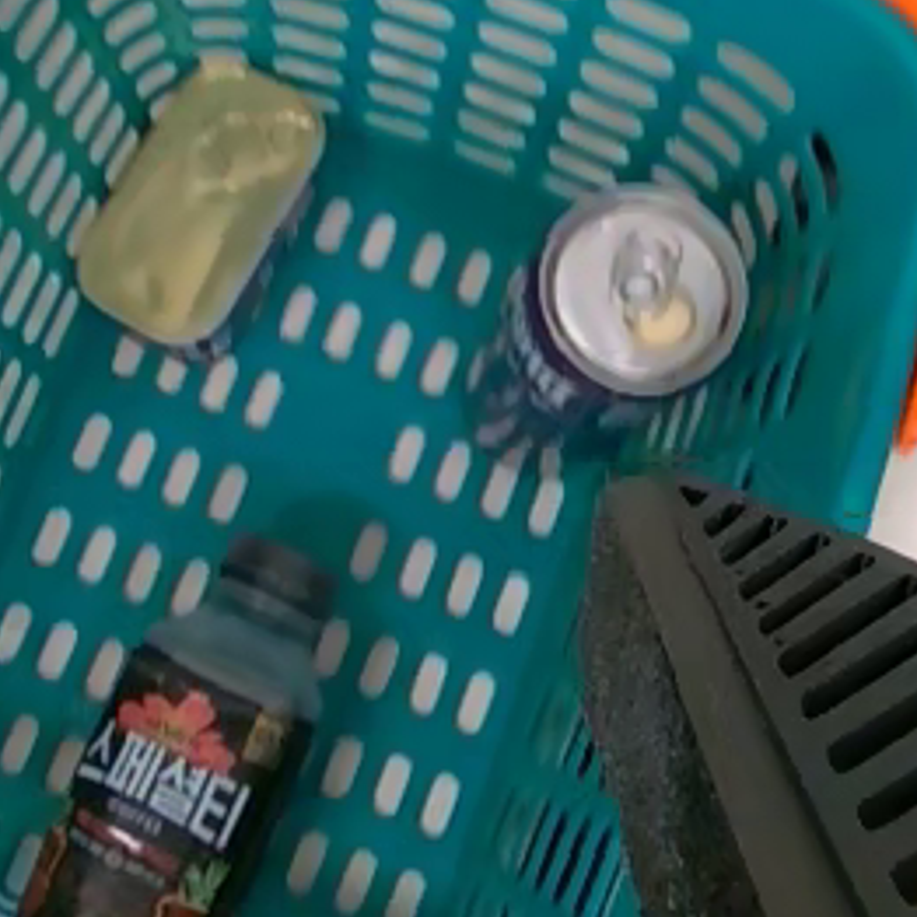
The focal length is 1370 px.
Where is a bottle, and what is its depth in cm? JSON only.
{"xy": [194, 754], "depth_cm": 41.3}
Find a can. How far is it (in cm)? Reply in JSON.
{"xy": [621, 316], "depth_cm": 35.3}
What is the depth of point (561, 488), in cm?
49.2
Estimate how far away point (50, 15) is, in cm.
39.9
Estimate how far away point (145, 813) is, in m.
0.410
